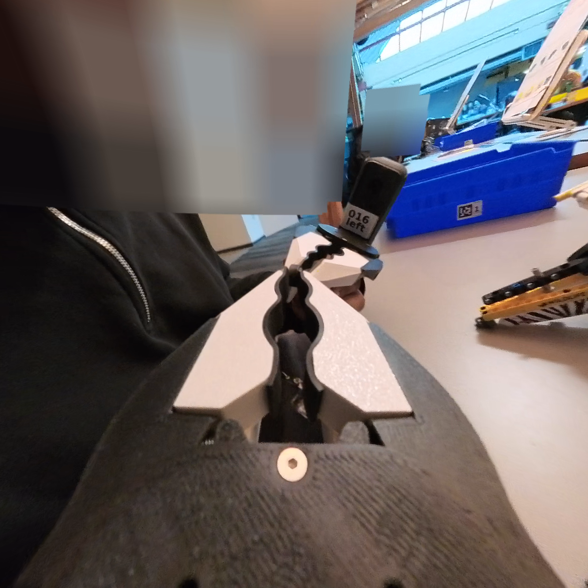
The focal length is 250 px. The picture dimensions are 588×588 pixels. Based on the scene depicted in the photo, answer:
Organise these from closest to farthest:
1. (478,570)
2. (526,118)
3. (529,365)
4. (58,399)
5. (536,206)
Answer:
1. (478,570)
2. (58,399)
3. (529,365)
4. (536,206)
5. (526,118)

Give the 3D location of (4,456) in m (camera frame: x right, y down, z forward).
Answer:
(-0.142, 0.080, 0.121)

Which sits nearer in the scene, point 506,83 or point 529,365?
point 529,365

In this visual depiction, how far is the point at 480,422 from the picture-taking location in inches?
6.66

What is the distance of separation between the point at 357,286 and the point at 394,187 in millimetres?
104

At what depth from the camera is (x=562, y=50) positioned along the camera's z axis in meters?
0.84

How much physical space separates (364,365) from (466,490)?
3.4cm

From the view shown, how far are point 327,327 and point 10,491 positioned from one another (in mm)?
175

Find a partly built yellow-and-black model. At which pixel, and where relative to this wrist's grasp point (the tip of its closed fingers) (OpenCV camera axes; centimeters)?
(534,302), offset (20.3, 2.2, 5.5)

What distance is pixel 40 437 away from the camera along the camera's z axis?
13.3 cm

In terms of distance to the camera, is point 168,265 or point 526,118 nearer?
point 168,265

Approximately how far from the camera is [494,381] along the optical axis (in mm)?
192

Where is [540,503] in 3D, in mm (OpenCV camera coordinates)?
(127, 108, 127)

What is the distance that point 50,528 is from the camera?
0.415 feet

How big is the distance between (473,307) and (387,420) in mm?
276

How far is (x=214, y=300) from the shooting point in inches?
11.18

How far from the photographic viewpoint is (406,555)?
0.04 meters

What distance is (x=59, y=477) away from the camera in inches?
5.30
